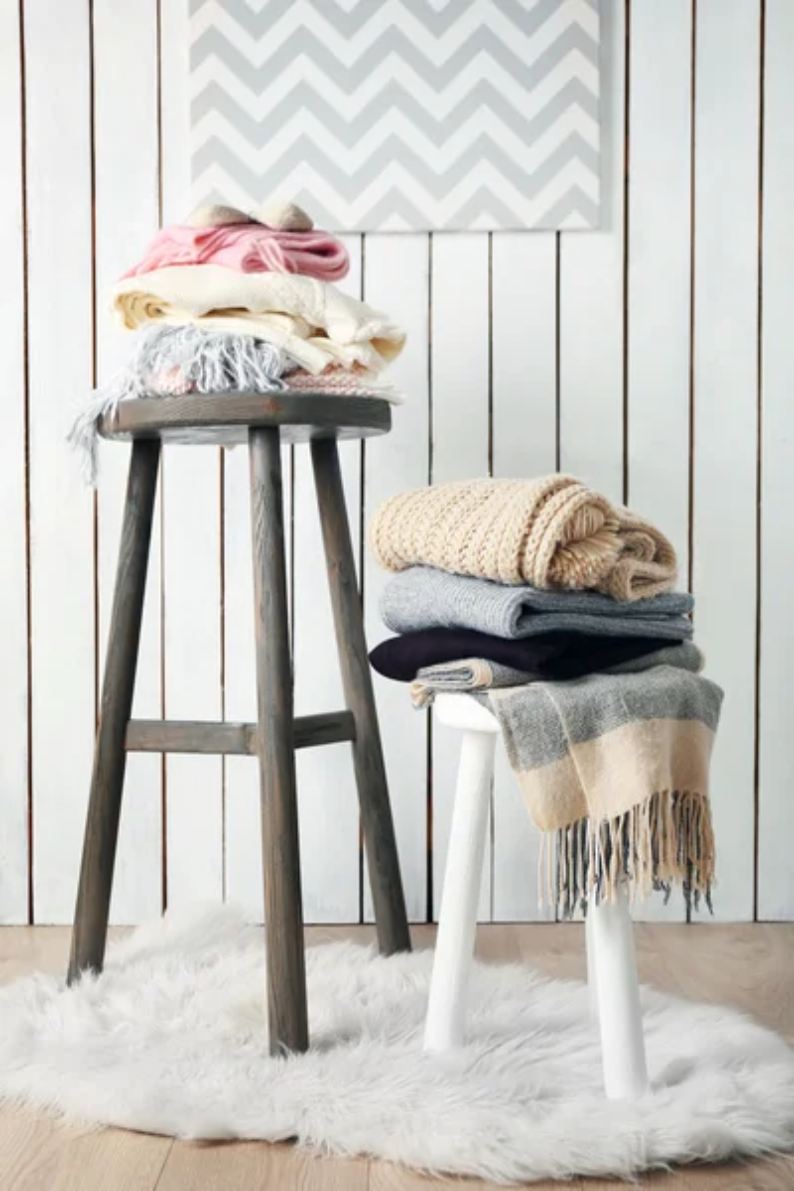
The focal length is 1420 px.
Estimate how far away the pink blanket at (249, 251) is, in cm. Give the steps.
Opposite edges: (143, 254), (349, 258)
Real size ≈ 22.8 cm
Apparent size = √((349 - 143)² + (258 - 254)²) = 206 px
Depth = focal length × real size / apparent size = 1420 × 22.8 / 206 = 157.2 cm
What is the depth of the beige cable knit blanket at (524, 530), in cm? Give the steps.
Opposite edges: (374, 516), (676, 557)
Real size ≈ 28.4 cm
Apparent size = √((676 - 374)² + (557 - 516)²) = 305 px
Depth = focal length × real size / apparent size = 1420 × 28.4 / 305 = 132.2 cm
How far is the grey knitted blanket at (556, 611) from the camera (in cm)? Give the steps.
Opposite edges: (380, 599), (692, 615)
Real size ≈ 29.4 cm
Apparent size = √((692 - 380)² + (615 - 599)²) = 312 px
Depth = focal length × real size / apparent size = 1420 × 29.4 / 312 = 133.8 cm
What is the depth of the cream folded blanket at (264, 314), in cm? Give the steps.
Opposite edges: (118, 282), (400, 352)
Real size ≈ 31.5 cm
Apparent size = √((400 - 118)² + (352 - 282)²) = 291 px
Depth = focal length × real size / apparent size = 1420 × 31.5 / 291 = 153.7 cm
